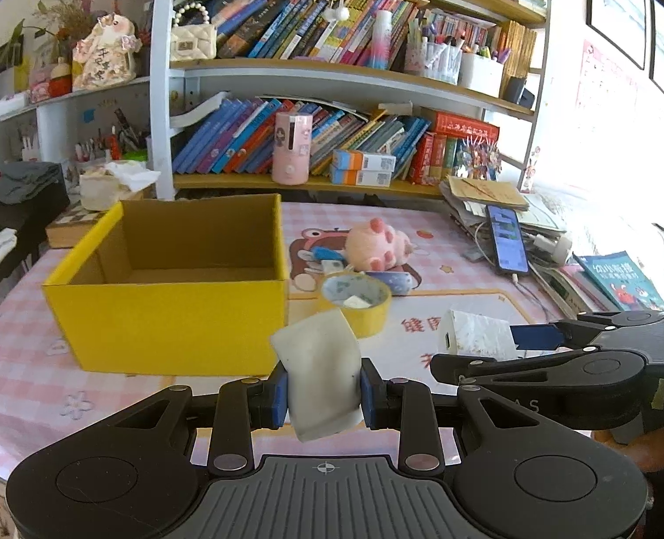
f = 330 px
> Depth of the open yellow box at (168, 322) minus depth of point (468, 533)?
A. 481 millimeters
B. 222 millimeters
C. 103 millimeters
B
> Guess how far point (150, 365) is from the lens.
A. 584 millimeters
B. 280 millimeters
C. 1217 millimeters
B
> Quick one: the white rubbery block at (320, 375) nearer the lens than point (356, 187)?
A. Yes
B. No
A
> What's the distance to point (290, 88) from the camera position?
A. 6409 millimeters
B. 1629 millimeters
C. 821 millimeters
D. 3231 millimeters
C
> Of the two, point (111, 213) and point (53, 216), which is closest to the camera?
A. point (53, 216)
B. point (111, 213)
B
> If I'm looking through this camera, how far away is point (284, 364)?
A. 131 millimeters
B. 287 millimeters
A
